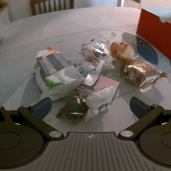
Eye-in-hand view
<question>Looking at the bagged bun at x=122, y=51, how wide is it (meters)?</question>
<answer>0.047</answer>
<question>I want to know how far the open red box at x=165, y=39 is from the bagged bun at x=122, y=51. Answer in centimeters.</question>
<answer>18.4</answer>
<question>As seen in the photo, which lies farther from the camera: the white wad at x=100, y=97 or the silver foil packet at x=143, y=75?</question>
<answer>silver foil packet</answer>
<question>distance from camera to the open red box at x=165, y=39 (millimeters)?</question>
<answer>335</answer>
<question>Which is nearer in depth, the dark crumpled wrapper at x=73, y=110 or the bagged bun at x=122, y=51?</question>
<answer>dark crumpled wrapper</answer>
